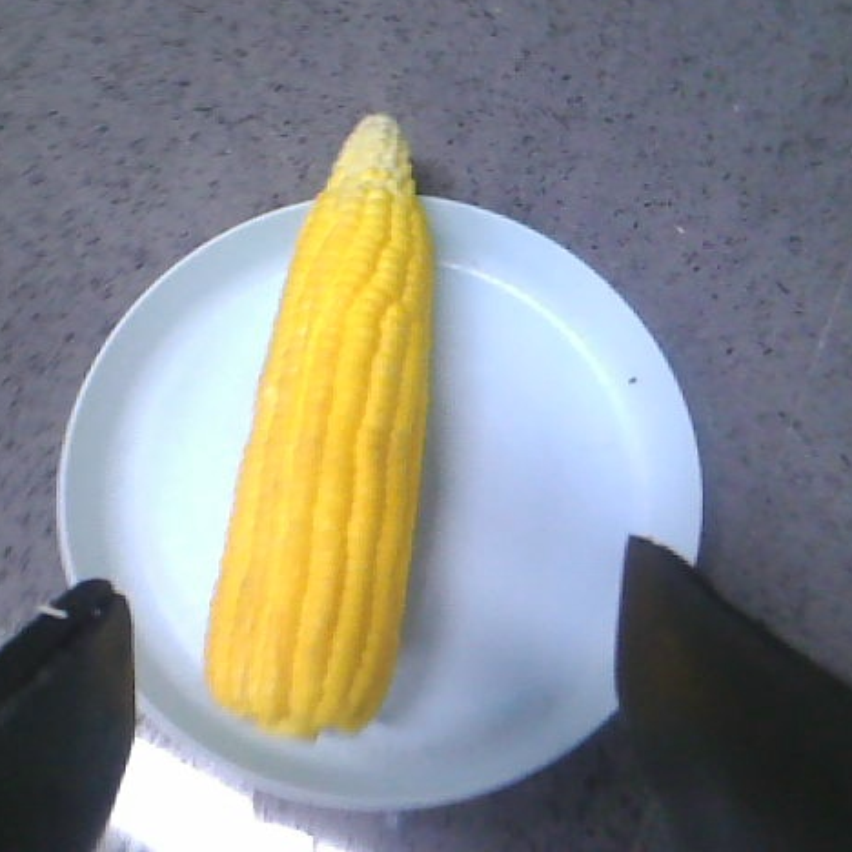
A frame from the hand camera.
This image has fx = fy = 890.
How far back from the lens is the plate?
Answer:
27.1 centimetres.
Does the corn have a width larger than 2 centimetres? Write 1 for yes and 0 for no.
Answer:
1
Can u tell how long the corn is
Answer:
17.4 centimetres.
